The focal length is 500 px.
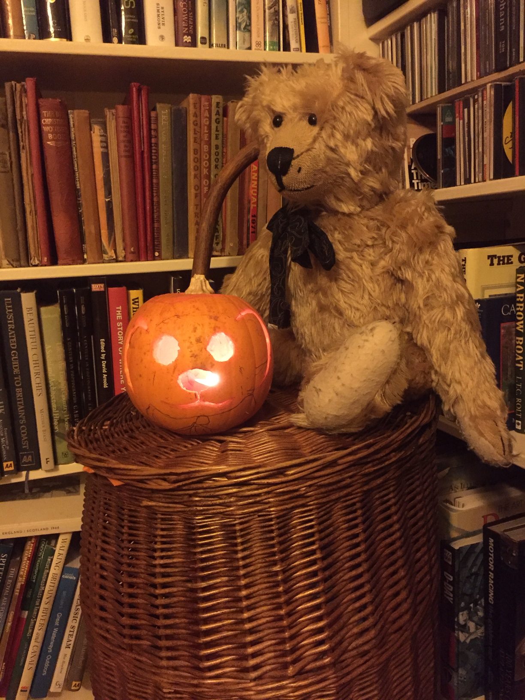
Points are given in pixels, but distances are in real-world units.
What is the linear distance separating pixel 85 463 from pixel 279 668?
0.31 metres

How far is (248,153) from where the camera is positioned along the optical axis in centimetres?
70

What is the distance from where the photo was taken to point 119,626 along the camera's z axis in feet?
1.89

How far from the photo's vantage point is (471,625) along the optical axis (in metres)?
0.86

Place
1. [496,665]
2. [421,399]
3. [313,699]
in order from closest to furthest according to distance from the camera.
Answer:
[313,699]
[421,399]
[496,665]

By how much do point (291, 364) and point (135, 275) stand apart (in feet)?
1.74

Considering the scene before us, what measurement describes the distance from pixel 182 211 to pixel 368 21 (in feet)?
1.83

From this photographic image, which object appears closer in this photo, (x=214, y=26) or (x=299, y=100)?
(x=299, y=100)

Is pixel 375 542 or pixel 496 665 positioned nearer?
pixel 375 542

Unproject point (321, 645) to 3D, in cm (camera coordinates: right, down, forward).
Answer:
(6, 32, 54)

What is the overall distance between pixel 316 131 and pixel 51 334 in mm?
577

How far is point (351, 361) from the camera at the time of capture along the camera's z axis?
53cm

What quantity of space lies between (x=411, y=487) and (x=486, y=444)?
11 centimetres

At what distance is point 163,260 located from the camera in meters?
0.93

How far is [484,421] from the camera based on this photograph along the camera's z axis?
58 centimetres

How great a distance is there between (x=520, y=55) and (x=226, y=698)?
3.15 feet

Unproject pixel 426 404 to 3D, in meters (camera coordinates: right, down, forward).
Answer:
(0.22, 0.07, 0.66)

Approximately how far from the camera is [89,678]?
3.33 feet

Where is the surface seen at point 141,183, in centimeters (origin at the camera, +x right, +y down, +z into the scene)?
(-22, -30, 90)

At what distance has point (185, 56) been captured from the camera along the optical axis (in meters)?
0.85

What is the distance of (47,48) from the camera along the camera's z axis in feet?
2.61

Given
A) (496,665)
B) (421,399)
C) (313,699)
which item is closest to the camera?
(313,699)

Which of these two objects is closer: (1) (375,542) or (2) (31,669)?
(1) (375,542)
